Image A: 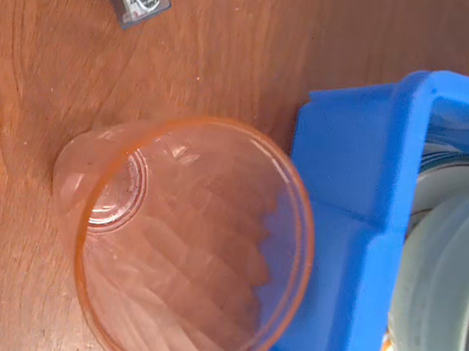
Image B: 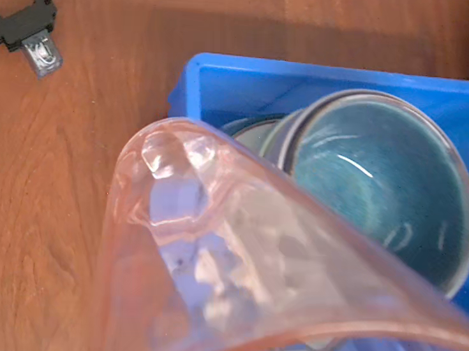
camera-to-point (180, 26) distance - 47.6 cm
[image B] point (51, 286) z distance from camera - 37.3 cm
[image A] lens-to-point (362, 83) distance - 36.2 cm
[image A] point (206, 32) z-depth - 29.1 cm
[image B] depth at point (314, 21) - 55.3 cm
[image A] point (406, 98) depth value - 24.2 cm
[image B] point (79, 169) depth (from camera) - 40.1 cm
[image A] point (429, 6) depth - 38.5 cm
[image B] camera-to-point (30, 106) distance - 38.8 cm
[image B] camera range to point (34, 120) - 38.8 cm
